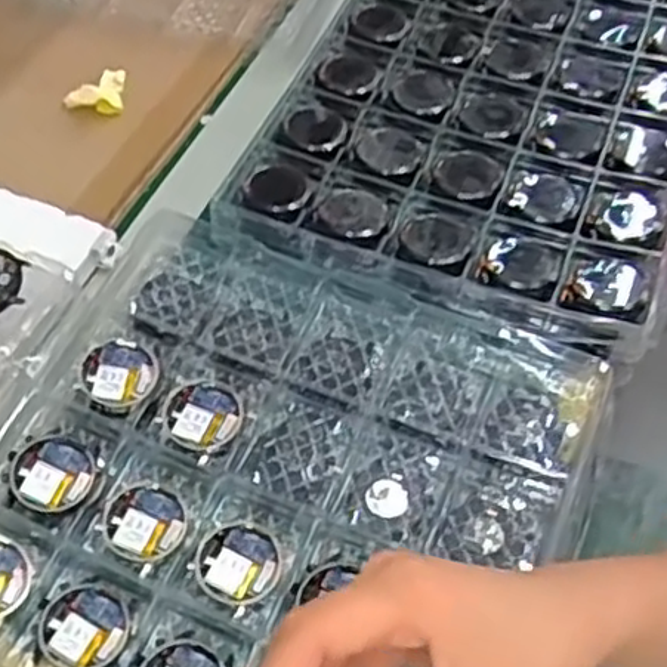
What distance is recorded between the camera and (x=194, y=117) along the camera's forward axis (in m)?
0.74

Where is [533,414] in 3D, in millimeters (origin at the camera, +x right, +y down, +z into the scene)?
(114, 47, 526)

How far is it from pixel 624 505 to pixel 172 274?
3.122 ft

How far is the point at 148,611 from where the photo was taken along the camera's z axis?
0.47 metres

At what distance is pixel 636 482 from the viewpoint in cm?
134.0

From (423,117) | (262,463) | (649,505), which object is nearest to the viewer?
(262,463)

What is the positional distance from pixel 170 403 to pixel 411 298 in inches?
6.57

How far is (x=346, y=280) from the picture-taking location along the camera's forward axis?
593 millimetres

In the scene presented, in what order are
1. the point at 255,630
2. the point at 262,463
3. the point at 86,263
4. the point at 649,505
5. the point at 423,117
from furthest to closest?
the point at 649,505 > the point at 423,117 > the point at 86,263 > the point at 262,463 > the point at 255,630

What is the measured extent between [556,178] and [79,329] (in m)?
0.35

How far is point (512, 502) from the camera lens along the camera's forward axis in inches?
19.84

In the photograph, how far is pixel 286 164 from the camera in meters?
0.66

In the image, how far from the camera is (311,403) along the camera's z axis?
0.54m

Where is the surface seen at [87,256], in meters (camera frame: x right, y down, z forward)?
(-0.166, -0.052, 0.620)

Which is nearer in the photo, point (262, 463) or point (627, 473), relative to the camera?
point (262, 463)

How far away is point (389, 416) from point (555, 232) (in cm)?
19.3

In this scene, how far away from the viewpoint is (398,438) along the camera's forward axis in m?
0.52

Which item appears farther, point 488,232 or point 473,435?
point 488,232

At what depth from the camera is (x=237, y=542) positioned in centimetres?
48.5

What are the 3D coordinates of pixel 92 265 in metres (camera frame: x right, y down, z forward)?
(-0.164, -0.046, 0.626)

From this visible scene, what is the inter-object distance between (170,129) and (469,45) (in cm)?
24.6

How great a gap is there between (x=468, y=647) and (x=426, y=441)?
234mm
